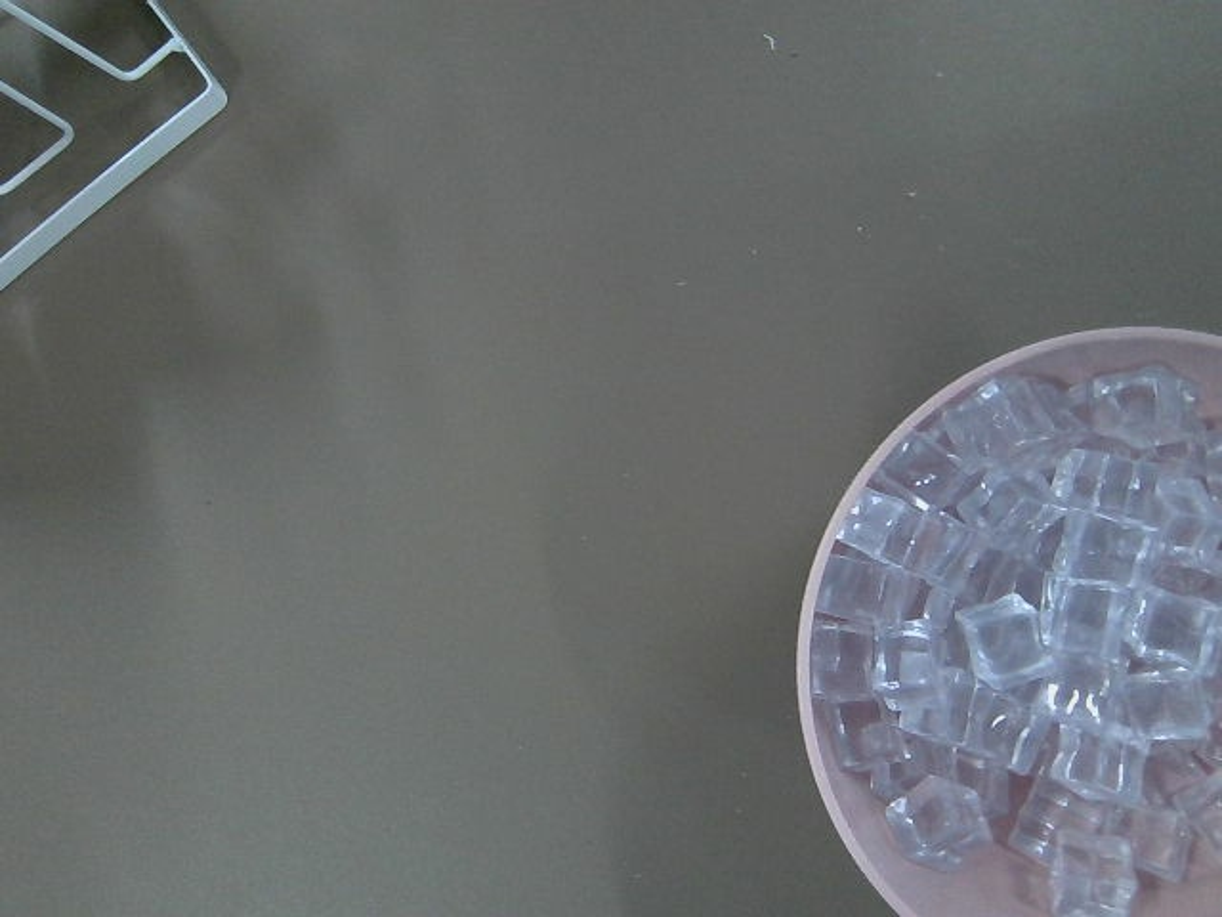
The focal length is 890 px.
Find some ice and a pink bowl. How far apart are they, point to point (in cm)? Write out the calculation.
Ice: at (936, 820), depth ≈ 29.3 cm
Pink bowl: at (999, 883), depth ≈ 29.6 cm
Gap across the image ≈ 3.2 cm
Depth gap = 29.6 - 29.3 = 0.3 cm
Total distance = sqrt(gap across the image^2 + depth gap^2) = sqrt(3.2^2 + 0.3^2) = 3.2 cm
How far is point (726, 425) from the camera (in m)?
0.357
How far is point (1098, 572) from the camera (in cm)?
28.9
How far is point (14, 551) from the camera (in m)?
0.366
